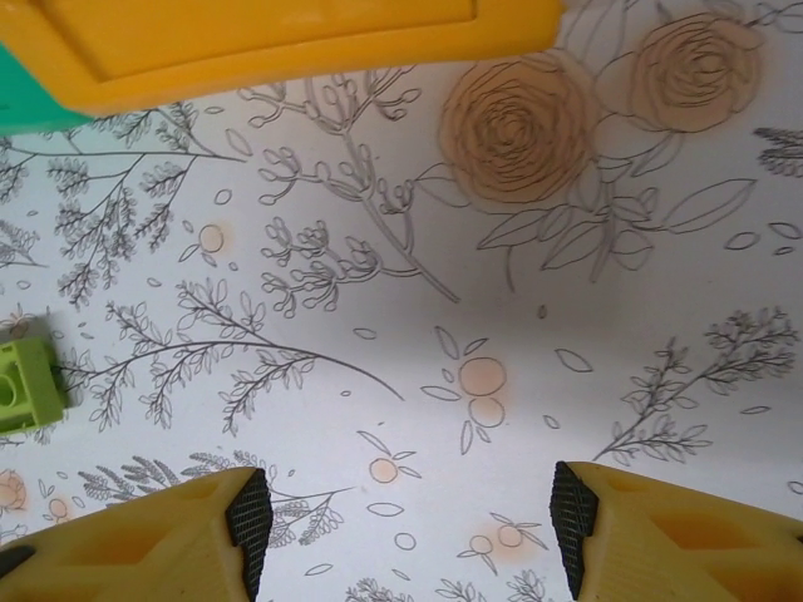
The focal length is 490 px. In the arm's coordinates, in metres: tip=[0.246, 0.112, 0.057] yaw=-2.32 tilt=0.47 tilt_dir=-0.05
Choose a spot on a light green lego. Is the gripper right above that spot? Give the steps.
Light green lego: pixel (31, 401)
Going straight down, the gripper lands at: (460, 414)
Error right in the picture: about -0.151 m
Error up in the picture: about -0.004 m
Picture right, in the arm's axes = (cos(yaw), sin(yaw)) = (cos(-2.32), sin(-2.32)) = (-0.681, -0.732)
Picture up, in the arm's axes = (-sin(yaw), cos(yaw)) = (0.732, -0.681)
Move = error right * picture right + error up * picture up = -0.151 * (-0.681, -0.732) + (-0.004) * (0.732, -0.681) = (0.100, 0.113) m
Goal = tip + move = (0.246, 0.112) + (0.100, 0.113) = (0.346, 0.225) m
Distance to move = sqrt(0.100^2 + 0.113^2) = 0.151 m
Lined up (within 0.02 m)? 0.151 >= 0.02, so no
